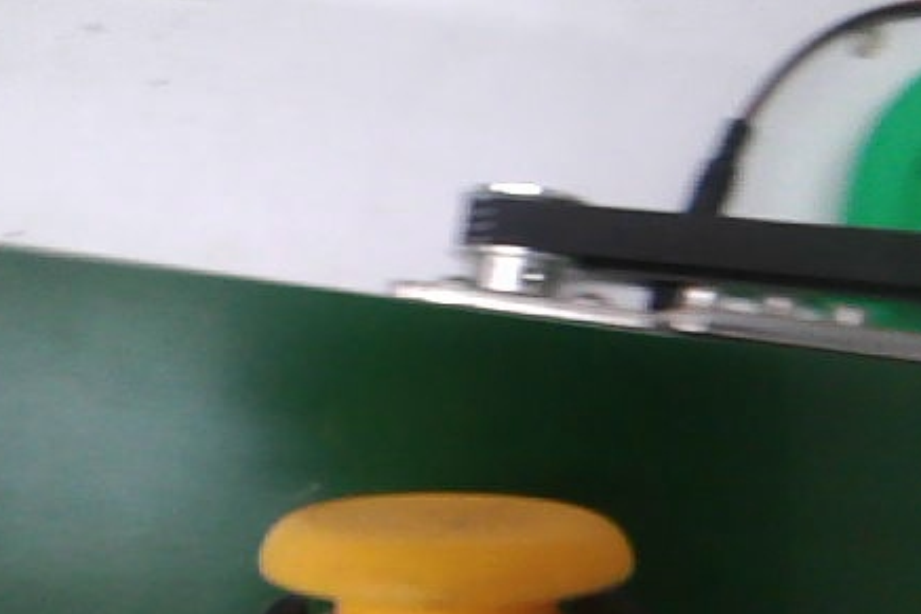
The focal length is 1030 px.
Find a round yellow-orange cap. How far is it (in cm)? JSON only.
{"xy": [435, 579], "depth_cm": 8.9}
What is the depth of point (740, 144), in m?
0.238
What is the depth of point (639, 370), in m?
0.175
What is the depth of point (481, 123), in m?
0.237
